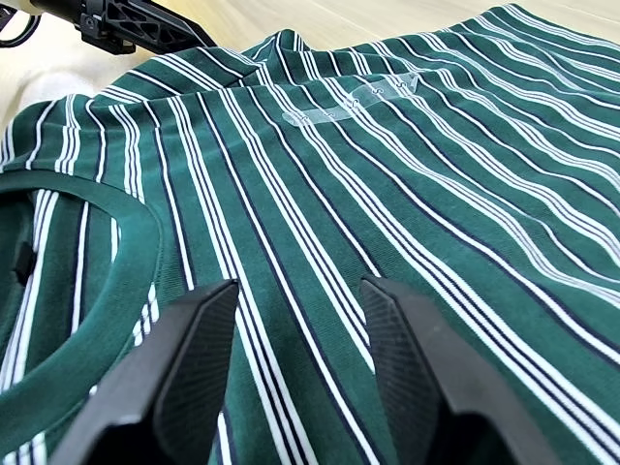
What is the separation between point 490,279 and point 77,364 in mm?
170

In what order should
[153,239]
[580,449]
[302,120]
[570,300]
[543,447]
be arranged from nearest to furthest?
[543,447] → [580,449] → [570,300] → [153,239] → [302,120]

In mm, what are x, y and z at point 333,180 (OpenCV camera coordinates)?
(14, -41, 172)

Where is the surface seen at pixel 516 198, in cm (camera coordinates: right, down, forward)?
(10.8, -2.7, 15.3)

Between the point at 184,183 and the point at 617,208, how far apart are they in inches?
8.89

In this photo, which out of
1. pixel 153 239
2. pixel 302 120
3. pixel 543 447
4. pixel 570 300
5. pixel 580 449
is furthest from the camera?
pixel 302 120

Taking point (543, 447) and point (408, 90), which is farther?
point (408, 90)

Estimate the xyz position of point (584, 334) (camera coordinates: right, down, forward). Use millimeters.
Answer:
(99, 30, 105)

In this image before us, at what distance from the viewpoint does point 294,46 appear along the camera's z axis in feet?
0.871

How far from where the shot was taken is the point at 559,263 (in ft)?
0.414

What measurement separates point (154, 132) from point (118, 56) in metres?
0.172

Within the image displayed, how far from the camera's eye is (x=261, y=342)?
11.9cm

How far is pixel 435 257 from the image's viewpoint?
0.134 m

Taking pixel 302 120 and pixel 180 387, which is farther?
pixel 302 120

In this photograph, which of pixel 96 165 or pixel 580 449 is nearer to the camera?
pixel 580 449

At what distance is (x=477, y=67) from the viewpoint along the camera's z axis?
236mm

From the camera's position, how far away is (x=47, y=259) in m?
0.144

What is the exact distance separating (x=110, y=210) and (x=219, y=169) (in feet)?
0.211

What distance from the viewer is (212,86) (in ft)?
0.794

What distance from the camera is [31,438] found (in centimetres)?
10.0

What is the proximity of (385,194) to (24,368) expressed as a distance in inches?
7.09

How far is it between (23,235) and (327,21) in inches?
13.32

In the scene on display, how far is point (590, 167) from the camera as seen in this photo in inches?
6.19
